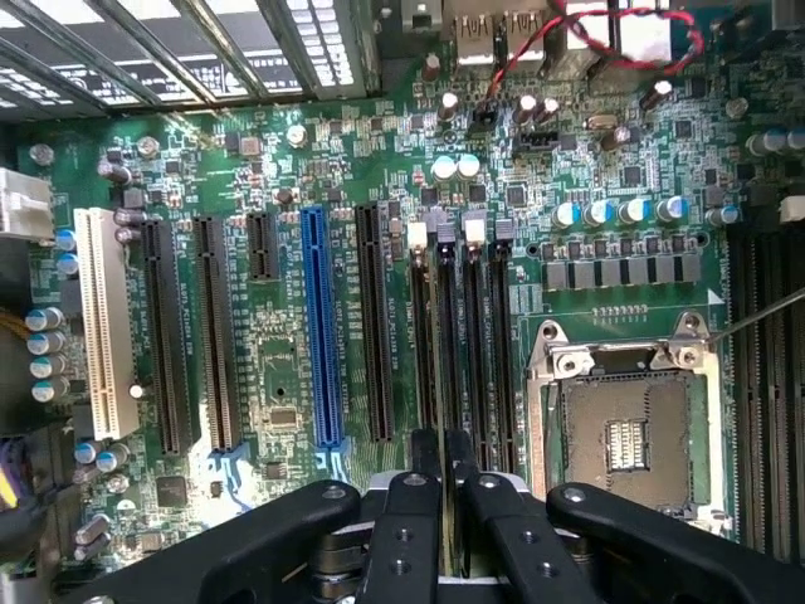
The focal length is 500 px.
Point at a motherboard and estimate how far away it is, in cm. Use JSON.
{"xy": [289, 286], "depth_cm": 19.6}
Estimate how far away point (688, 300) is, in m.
0.194
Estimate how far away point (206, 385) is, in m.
0.194
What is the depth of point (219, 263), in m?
0.190
